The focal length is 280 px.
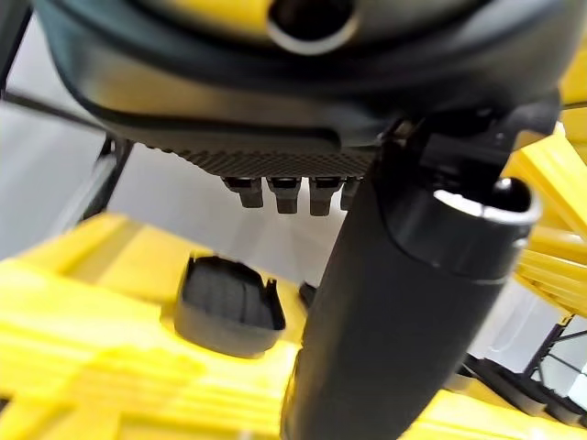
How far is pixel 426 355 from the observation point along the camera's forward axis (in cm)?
7.4

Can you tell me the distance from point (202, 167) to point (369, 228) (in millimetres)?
57

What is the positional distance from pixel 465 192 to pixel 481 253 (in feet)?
0.044

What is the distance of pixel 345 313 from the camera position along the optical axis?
0.079 meters

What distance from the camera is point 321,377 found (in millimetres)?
90

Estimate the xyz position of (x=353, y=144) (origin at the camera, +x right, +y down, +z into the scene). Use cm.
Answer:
(1.1, -2.0, 6.2)

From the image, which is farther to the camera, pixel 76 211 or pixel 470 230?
pixel 76 211

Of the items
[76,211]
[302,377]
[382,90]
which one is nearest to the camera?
[382,90]

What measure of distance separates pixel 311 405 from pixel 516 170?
41.8 cm

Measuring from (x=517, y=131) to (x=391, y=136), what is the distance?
0.024 meters

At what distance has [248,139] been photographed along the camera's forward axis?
0.061m

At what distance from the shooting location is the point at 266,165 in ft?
0.290

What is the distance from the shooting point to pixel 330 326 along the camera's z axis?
8.4 centimetres

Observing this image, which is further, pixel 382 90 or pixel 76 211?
pixel 76 211

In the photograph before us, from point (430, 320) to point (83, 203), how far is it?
0.608m

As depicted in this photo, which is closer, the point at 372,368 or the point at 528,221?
the point at 528,221

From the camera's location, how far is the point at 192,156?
3.12 inches

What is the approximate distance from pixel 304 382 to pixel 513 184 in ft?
0.285

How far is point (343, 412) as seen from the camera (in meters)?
0.092

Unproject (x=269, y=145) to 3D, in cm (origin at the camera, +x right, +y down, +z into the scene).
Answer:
(-0.8, -2.0, 6.3)

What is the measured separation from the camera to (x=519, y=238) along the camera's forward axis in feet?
0.197

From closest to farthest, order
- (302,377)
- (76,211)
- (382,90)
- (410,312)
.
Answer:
(382,90)
(410,312)
(302,377)
(76,211)

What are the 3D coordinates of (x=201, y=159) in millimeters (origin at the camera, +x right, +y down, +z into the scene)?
(-30, -22, 82)
